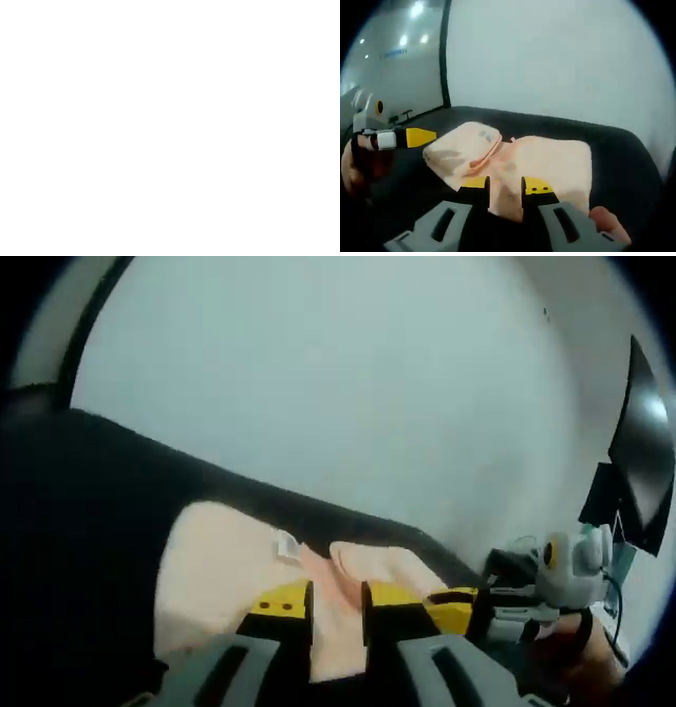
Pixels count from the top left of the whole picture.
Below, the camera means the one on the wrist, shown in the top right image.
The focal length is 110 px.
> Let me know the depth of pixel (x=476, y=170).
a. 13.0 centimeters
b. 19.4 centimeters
b.
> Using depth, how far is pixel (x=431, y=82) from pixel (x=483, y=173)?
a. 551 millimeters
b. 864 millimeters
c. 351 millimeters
b.
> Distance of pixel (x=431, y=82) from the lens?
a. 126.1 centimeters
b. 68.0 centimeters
b.
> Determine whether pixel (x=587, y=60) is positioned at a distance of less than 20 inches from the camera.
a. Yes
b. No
a.
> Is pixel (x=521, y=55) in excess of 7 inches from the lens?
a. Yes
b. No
a.
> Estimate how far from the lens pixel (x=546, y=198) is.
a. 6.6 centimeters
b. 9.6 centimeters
a.
